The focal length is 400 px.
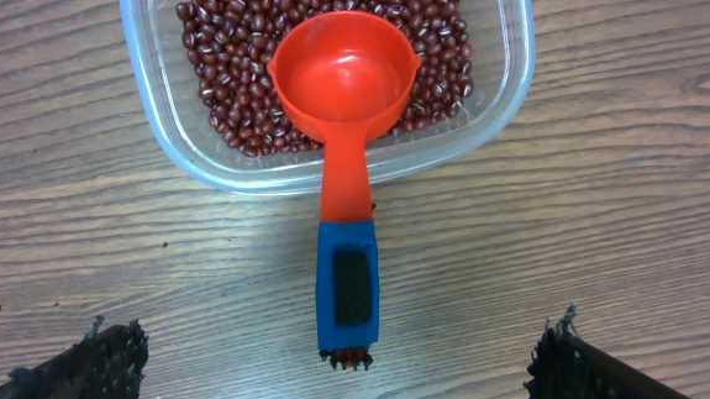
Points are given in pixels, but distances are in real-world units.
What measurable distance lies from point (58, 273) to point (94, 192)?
0.182ft

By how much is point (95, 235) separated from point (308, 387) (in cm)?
16.1

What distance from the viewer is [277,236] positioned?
242 mm

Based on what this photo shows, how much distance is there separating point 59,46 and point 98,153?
0.062 meters

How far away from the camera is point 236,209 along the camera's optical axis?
238 millimetres

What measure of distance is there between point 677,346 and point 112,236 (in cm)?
37.0

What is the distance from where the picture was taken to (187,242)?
0.781 feet

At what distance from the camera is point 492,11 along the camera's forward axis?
176 millimetres

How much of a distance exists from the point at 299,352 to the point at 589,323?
0.623 feet

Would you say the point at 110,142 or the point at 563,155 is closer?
the point at 110,142

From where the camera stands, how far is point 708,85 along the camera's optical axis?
0.249 metres

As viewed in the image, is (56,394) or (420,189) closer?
(56,394)

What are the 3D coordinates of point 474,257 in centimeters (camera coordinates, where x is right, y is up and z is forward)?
(7.5, -3.6, 25.2)

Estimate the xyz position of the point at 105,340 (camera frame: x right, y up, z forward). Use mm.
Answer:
(-50, -28, 78)

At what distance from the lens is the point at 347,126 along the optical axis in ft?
0.553

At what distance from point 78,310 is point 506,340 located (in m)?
0.270

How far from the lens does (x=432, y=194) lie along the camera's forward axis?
0.804 feet

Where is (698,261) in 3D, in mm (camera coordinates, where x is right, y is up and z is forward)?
(223, -40, 264)

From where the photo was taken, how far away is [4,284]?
0.233 m

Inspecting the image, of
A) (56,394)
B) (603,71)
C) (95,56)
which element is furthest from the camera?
(603,71)

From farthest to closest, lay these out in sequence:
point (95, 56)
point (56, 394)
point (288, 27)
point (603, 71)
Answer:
point (603, 71)
point (95, 56)
point (288, 27)
point (56, 394)

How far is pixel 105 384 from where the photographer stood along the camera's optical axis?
78 mm

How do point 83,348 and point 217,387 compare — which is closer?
point 83,348
